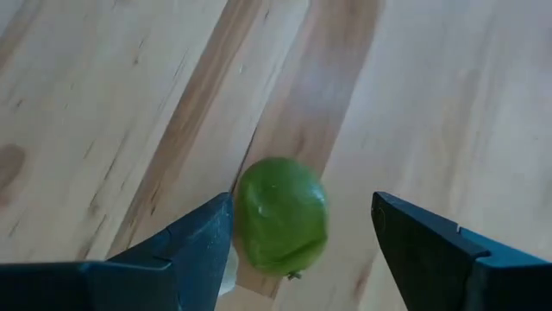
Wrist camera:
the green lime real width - 0.04 m
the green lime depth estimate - 0.11 m
